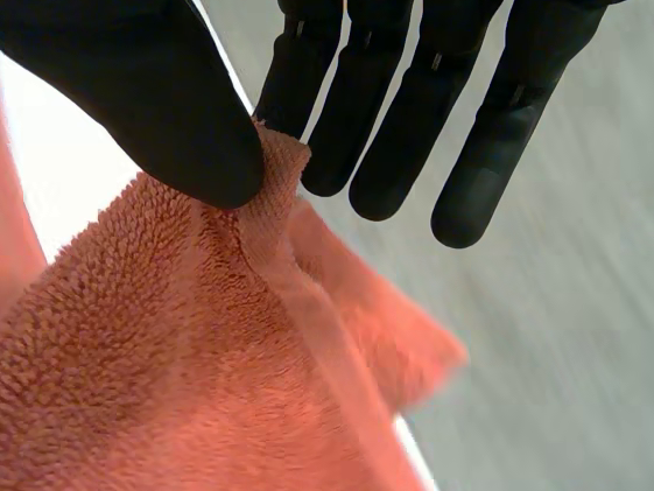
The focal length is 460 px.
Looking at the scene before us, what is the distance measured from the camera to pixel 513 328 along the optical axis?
554mm

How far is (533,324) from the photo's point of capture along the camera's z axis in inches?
21.48

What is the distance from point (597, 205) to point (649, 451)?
26.7 centimetres

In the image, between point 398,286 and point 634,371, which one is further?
point 398,286

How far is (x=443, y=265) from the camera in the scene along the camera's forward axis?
0.59 m

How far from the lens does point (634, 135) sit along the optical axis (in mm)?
515

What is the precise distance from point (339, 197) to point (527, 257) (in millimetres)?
257

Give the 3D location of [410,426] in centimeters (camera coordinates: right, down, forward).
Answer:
(10.8, 23.2, 59.6)

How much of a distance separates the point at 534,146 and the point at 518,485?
1.316 ft

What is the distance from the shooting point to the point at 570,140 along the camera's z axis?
0.54 meters

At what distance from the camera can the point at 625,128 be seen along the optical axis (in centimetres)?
51.9

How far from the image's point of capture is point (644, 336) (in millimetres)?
501

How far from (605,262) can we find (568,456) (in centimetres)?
22.2

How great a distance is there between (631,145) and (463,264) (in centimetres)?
22.8

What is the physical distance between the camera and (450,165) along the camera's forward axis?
0.60 meters

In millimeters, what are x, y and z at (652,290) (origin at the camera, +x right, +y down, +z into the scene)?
(352, 49, 500)

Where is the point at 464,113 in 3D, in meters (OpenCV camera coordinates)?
(0.178, -0.170, 0.592)

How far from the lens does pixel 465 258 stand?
0.58 meters

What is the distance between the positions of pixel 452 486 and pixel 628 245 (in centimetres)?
35.2
